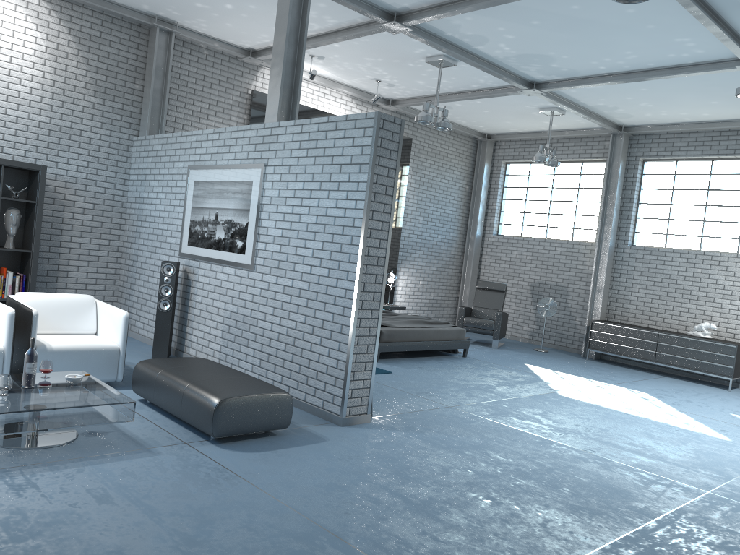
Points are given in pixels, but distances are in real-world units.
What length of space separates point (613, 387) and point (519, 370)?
1.23 metres

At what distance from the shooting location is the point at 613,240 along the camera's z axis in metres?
11.0

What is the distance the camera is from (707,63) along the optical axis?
7332 mm

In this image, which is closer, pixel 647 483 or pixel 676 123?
pixel 647 483

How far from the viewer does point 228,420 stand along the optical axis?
432cm

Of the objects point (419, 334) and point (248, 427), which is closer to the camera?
point (248, 427)

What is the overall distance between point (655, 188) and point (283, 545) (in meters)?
9.85

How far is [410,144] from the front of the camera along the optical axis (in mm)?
11535

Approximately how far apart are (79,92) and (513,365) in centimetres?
677

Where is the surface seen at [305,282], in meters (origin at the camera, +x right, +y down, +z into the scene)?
(-0.56, 0.05, 5.53)

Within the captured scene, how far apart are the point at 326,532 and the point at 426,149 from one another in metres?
9.67

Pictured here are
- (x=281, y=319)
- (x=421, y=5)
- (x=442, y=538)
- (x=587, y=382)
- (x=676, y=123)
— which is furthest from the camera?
(x=676, y=123)

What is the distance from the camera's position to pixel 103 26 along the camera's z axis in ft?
25.6

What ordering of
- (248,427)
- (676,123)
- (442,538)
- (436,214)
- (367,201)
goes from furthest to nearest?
(436,214) → (676,123) → (367,201) → (248,427) → (442,538)

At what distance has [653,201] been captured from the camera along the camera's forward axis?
10881mm

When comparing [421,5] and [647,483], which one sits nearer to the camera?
[647,483]

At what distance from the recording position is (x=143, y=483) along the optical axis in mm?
3536

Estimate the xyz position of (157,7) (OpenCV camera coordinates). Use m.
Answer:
(-2.54, -3.23, 7.66)

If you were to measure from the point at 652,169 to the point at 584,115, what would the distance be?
6.15 feet

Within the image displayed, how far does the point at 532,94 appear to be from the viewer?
357 inches

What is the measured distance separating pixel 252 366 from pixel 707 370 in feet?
23.0

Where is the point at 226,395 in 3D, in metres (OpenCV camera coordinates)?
(-0.97, 0.80, 4.33)

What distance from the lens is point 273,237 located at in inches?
232
